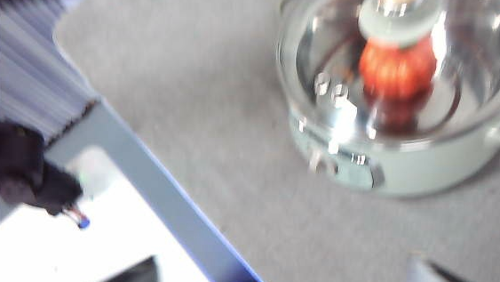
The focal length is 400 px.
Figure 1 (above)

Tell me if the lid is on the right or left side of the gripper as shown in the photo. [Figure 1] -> right
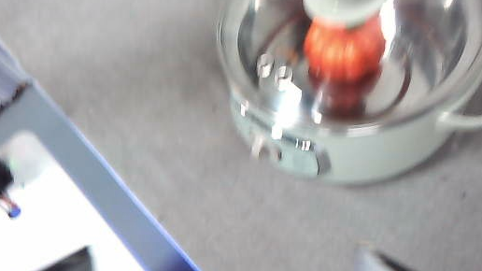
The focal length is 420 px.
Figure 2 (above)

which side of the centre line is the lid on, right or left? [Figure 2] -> right
